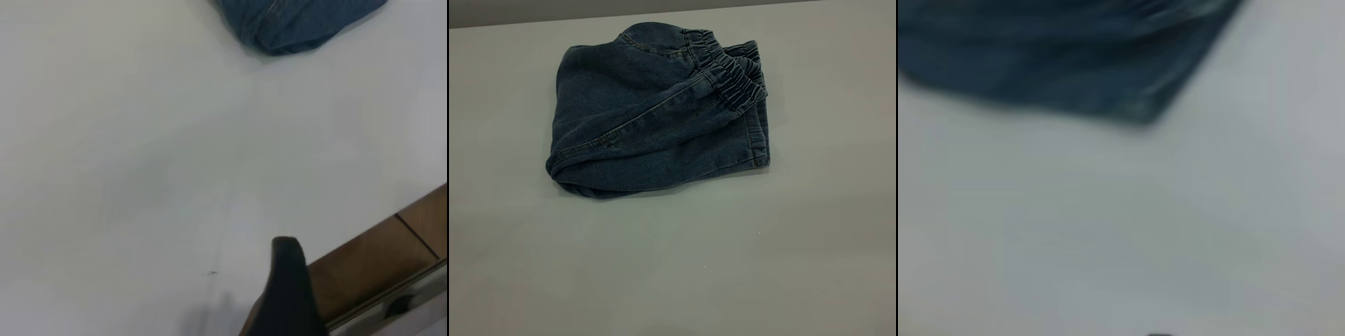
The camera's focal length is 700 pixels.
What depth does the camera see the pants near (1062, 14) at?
520mm
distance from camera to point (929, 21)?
531mm
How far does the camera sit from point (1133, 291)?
448mm
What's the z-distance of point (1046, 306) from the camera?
447mm
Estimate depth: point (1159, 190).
487mm
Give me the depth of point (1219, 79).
536mm
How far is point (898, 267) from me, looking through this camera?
468mm
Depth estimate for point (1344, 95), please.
518mm
